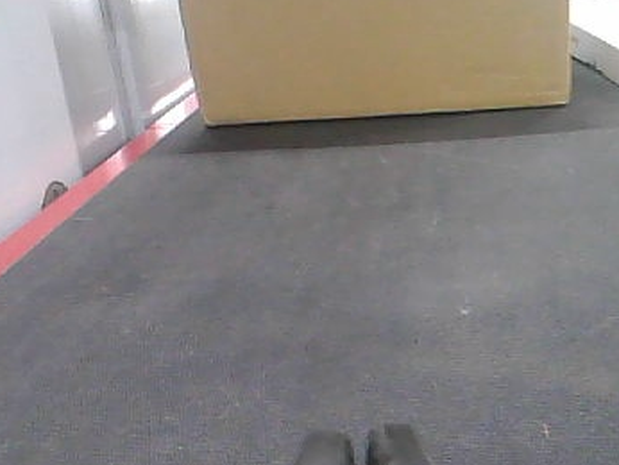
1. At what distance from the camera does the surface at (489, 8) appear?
103cm
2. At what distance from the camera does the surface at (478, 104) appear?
107cm
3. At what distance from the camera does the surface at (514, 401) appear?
46cm
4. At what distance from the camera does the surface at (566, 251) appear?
64cm
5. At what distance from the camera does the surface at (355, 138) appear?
102cm
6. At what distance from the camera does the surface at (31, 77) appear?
98cm
